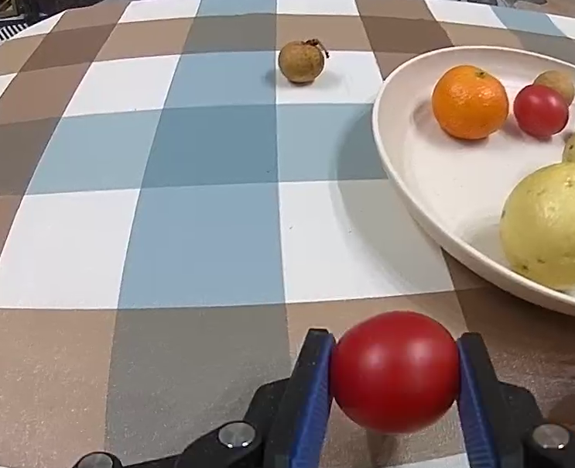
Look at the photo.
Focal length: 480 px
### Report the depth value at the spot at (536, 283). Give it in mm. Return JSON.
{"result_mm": 157}

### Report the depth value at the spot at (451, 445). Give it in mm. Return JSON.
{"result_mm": 137}

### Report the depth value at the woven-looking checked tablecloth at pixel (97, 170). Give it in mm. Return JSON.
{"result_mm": 227}

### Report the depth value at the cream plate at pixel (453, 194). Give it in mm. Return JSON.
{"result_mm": 209}

